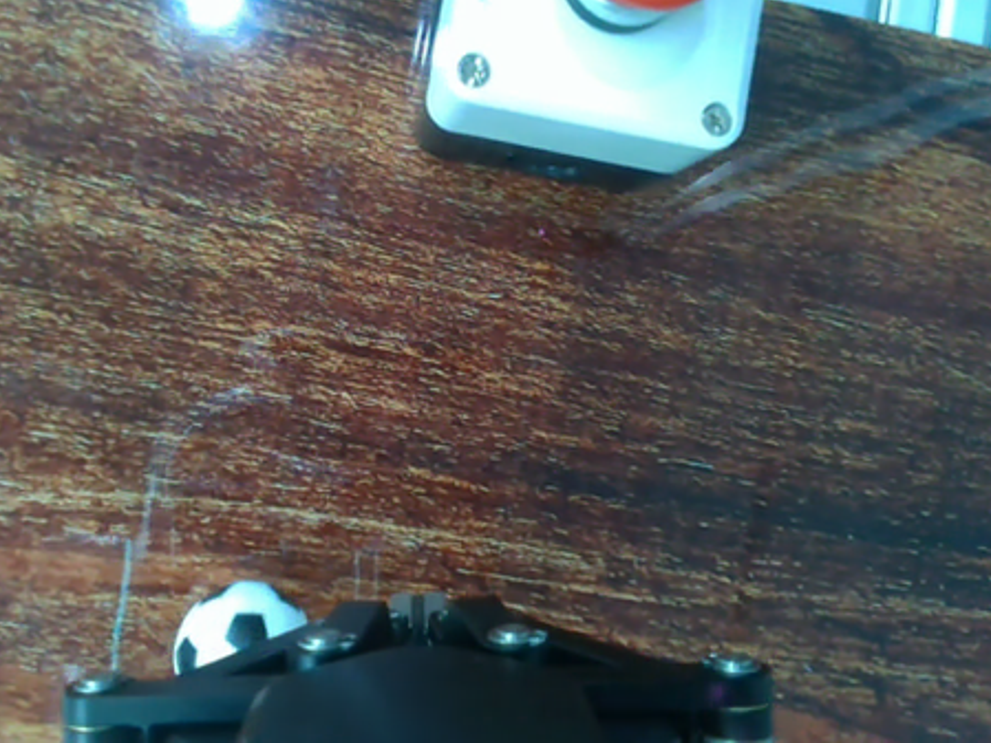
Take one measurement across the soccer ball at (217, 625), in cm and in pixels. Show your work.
True span ≈ 3.0 cm
Opposite edges: (175, 643), (284, 598)
Apparent span = √((284 − 175)² + (643 − 598)²) = 118 px
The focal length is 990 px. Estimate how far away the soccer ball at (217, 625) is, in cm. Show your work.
Depth = focal length × true span ÷ apparent span = 990 × 3.0 ÷ 118 = 25.2 cm
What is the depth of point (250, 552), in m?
0.284
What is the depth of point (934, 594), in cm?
31.2
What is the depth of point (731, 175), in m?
0.306
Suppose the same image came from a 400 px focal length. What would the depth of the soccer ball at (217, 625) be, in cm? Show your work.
Depth = focal length × true span ÷ apparent span = 400 × 3.0 ÷ 118 = 10.2 cm
